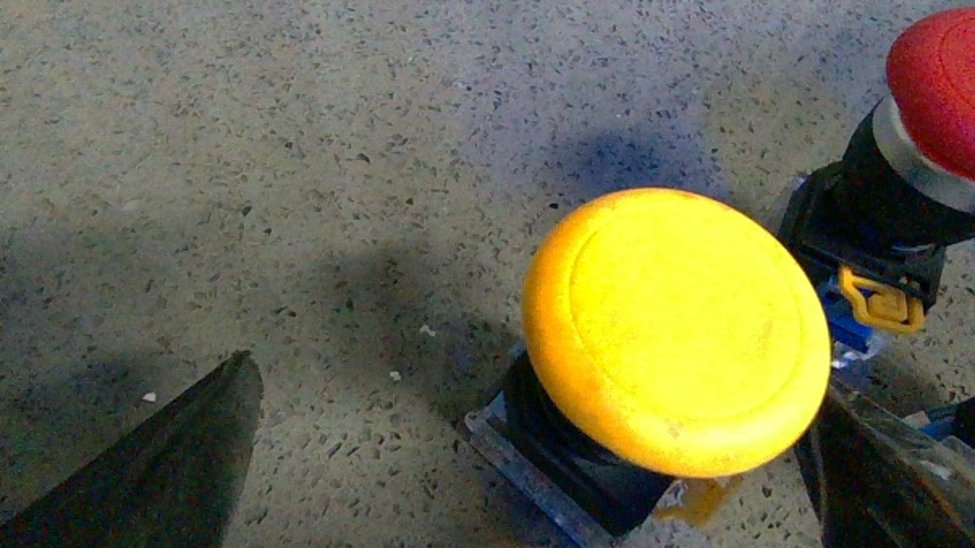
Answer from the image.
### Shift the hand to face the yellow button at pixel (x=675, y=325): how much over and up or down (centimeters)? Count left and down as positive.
(-1.7, -2.3)

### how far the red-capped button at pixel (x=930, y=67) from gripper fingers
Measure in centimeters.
8.7

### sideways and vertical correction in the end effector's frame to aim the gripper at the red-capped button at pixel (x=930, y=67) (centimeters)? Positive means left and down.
(-7.0, -4.1)

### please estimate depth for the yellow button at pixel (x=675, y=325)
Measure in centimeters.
7.6

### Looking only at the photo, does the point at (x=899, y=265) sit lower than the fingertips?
no

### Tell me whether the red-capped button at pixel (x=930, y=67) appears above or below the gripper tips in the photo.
above

